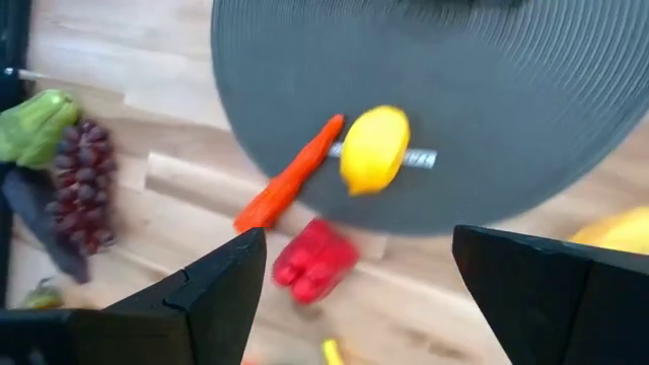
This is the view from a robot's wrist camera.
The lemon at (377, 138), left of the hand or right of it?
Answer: Right
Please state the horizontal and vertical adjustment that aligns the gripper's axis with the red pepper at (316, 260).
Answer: 2 cm left; 8 cm down
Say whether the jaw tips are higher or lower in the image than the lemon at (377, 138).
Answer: Lower
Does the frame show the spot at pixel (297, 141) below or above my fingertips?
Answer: Above
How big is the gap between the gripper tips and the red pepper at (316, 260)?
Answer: 14 cm
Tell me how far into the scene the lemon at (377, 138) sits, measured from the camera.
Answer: 25 cm
